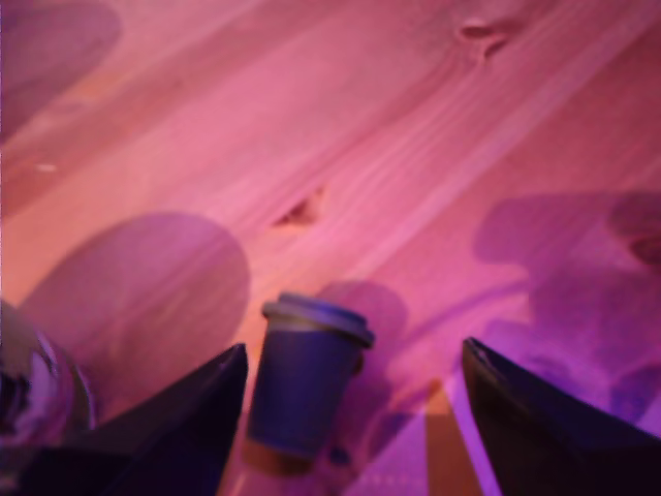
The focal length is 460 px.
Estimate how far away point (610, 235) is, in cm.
17.2
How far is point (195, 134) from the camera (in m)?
0.23
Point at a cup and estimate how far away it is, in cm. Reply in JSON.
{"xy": [315, 340], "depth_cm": 12.9}
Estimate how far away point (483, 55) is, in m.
0.24
